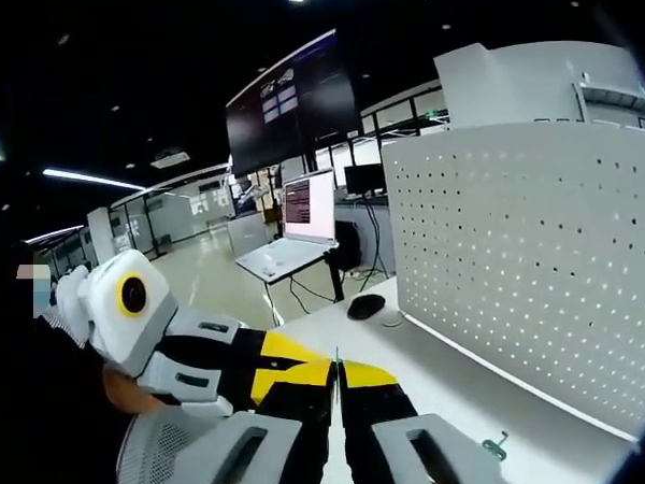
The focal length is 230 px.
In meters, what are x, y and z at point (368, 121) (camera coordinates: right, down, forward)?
(0.932, -2.575, 4.268)

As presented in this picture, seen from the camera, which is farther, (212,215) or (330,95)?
(212,215)

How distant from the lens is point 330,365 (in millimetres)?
94

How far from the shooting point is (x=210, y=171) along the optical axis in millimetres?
5317

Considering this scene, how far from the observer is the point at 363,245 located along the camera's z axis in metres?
2.624

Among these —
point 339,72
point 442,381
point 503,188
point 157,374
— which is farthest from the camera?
point 339,72

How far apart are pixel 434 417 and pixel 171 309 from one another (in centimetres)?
17.8

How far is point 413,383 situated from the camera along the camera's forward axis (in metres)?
0.297

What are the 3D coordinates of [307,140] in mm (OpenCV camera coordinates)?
(-44, -291, 606)

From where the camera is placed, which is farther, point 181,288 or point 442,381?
point 181,288

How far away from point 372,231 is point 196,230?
4761 mm

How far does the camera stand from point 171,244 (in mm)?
5012

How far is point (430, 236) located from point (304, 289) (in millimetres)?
2247

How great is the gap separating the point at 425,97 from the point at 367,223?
8.612ft

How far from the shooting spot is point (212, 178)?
534.7cm

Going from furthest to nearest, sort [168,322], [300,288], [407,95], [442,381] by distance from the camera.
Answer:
[407,95]
[300,288]
[442,381]
[168,322]

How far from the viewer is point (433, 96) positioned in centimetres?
285.0

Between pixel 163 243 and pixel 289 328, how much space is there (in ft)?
19.725

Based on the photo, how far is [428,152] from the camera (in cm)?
30.3

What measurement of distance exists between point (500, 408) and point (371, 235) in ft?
7.619

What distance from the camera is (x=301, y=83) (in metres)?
0.550

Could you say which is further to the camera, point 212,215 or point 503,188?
point 212,215

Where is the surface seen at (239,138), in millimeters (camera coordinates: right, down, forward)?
(-337, -419, 806)
